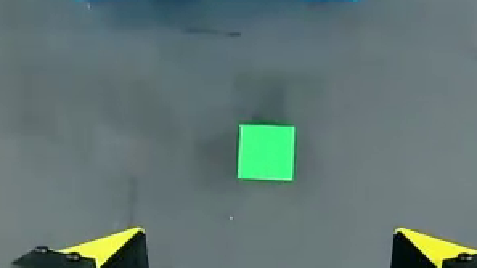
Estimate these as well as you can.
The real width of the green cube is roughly 3 cm.
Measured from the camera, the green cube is 18 cm away.
